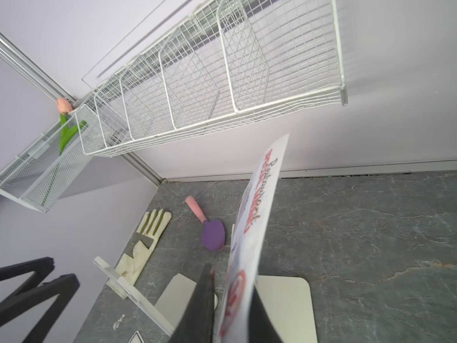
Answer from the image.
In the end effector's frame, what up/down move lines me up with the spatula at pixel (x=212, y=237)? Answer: The gripper should go 29.3 centimeters down.
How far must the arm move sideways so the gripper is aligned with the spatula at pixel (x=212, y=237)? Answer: Around 2.9 centimeters left.
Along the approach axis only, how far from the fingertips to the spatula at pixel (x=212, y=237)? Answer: Roughly 31.2 centimeters ahead of the tips.
